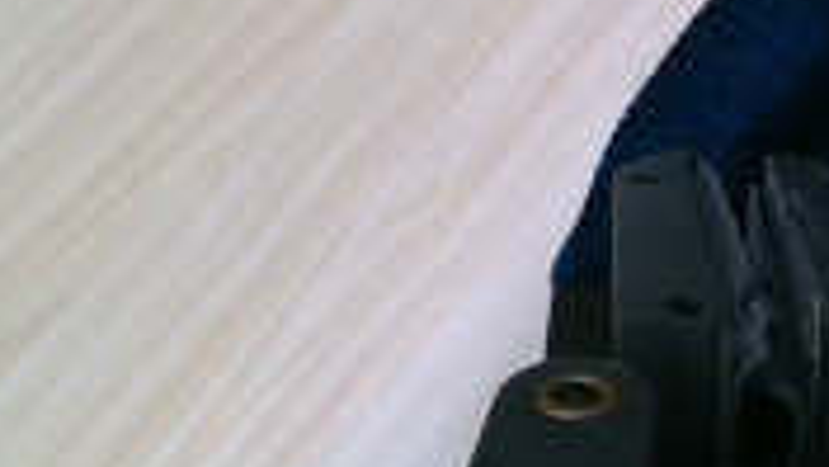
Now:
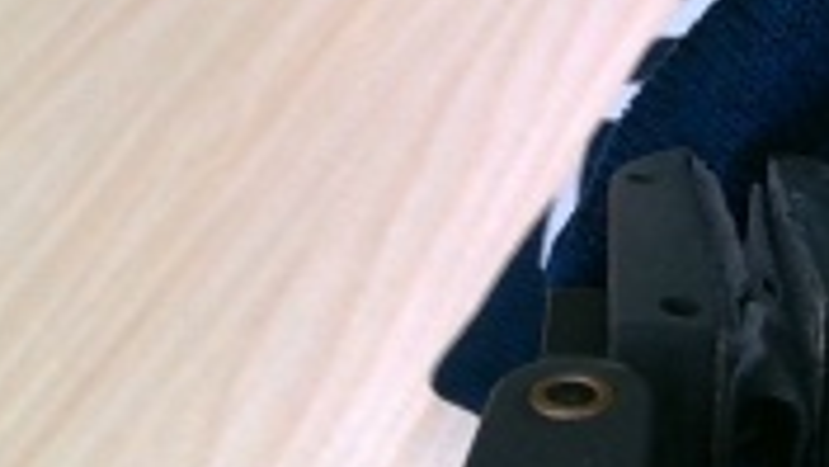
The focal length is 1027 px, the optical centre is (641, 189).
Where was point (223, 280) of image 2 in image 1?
[426, 375]
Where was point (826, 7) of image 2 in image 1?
moved
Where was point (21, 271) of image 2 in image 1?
[189, 328]
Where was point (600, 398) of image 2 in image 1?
on the gripper
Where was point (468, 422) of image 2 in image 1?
out of view
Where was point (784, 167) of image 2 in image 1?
on the gripper
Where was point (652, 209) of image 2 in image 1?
on the gripper
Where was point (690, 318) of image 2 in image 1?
on the gripper
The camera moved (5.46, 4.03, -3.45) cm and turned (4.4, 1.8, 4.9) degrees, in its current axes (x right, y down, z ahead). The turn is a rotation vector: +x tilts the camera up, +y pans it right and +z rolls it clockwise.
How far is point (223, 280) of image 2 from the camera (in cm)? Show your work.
Same point in image 1: (426, 375)
Lens distortion: small
Without the rotation = (426, 375) rotated by (-4.4, -1.8, -4.9) degrees = (409, 479)
Parallax in y = 479 - 280 = 199 px
Pixels from centre = 479 - 189 = 290 px
Depth = (focal length * move down - pixels from centre * move ahead) / parallax = (1027 * 4.03 - 290 * (-3.45)) / 199 = (4138.81 - (-1000.5)) / 199 = 5139.31 / 199 = 25.8 cm
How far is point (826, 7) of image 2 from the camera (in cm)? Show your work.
Same point in image 1: it moved, so can't triangulate
Estimated depth: about 11.4 cm
